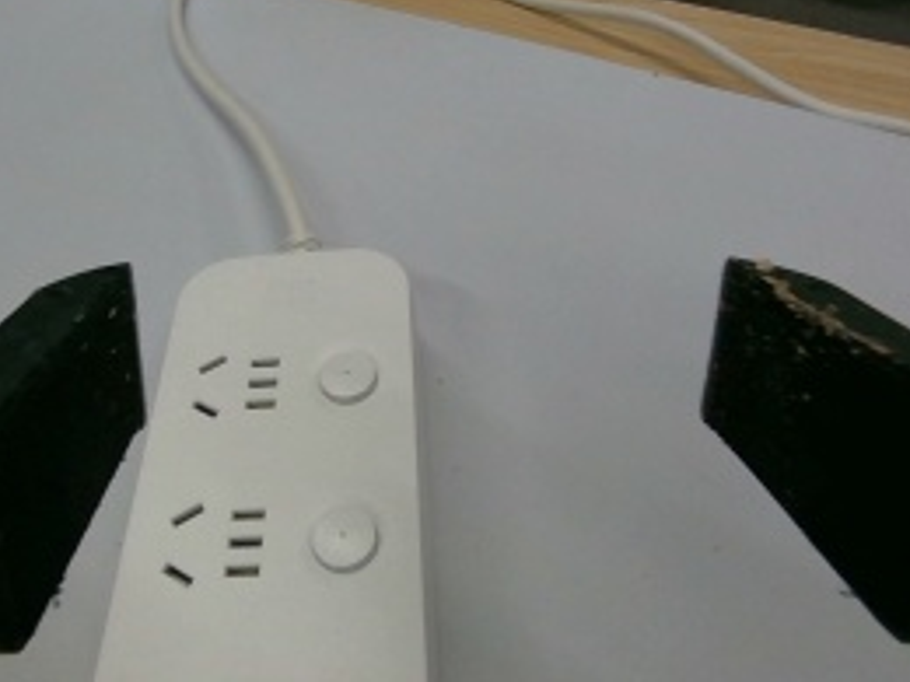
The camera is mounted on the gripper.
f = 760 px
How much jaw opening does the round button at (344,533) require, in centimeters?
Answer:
1.4 cm.
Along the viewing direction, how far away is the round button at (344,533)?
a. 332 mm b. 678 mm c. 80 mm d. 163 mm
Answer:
d
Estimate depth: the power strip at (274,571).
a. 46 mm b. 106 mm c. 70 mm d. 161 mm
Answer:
d
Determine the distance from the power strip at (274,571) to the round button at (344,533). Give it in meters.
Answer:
0.017 m.
